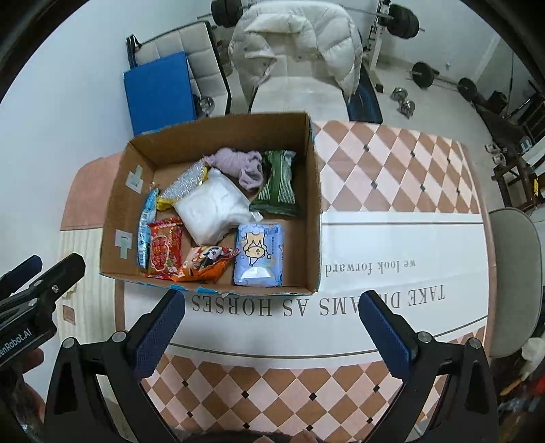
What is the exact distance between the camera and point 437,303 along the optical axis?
0.288 meters

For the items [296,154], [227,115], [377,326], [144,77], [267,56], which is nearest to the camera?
[377,326]

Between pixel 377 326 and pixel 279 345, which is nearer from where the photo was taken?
pixel 377 326

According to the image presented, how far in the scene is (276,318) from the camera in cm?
31.9

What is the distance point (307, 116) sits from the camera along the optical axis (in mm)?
269

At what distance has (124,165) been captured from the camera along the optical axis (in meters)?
0.305

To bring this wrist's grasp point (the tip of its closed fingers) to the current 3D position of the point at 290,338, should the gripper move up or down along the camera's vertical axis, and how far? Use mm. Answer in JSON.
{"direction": "down", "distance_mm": 137}

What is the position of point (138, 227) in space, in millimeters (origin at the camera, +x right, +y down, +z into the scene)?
(-261, -7, 356)

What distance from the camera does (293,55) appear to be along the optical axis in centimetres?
71.1

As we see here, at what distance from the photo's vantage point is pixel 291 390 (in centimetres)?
28.4

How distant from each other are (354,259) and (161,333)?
0.311 metres

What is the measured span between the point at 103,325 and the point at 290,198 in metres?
0.507

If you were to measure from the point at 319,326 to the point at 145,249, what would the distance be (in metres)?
0.333

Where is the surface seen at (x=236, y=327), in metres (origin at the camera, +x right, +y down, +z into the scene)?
(-0.057, 0.160, 0.320)

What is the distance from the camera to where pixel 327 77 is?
77.0 cm

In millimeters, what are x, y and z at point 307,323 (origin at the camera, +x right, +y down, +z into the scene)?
(59, 148, 312)

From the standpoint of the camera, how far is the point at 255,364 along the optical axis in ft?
0.990

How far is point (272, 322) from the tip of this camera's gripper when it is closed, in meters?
0.219

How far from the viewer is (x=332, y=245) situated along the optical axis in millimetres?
337

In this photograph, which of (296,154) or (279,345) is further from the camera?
(296,154)

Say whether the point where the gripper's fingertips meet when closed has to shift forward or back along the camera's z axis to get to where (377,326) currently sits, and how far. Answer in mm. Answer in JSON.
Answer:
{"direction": "back", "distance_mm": 42}

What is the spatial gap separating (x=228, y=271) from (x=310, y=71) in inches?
38.68

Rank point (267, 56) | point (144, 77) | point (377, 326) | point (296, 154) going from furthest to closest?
1. point (267, 56)
2. point (144, 77)
3. point (296, 154)
4. point (377, 326)

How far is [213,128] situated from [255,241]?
0.644ft

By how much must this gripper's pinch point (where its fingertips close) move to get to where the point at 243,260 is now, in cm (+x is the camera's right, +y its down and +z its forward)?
(-4.2, 0.7, 17.7)

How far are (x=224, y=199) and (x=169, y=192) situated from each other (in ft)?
0.380
